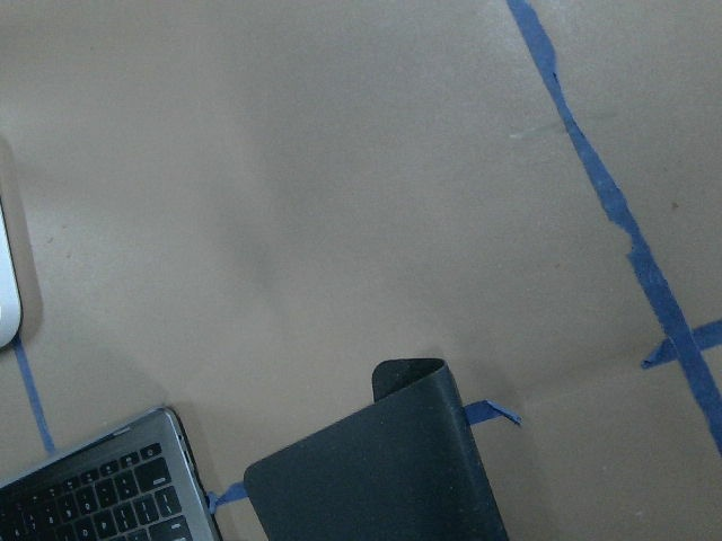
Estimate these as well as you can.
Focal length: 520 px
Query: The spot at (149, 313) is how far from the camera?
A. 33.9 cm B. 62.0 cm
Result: A.
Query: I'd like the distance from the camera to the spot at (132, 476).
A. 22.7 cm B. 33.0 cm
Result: B.
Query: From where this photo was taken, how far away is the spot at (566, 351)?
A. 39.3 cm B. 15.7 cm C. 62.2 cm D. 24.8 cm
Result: D.
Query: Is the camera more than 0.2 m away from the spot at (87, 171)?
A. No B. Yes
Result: B.
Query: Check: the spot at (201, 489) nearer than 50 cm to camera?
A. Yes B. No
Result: A.
